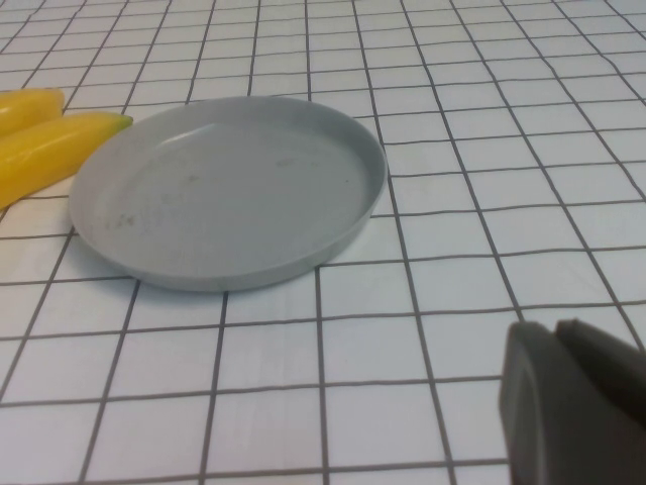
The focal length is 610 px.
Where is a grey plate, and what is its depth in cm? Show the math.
Location: (233, 186)
Edge pixels: (68, 211), (386, 179)
Apparent span = √((386 - 68)² + (211 - 179)²) = 320 px
Physical span ≈ 18.8 cm
Distance = focal length · physical span / apparent span = 610 · 18.8 / 320 = 35.8 cm
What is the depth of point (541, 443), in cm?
7.8
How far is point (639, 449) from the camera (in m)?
0.077
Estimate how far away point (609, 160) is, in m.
0.398
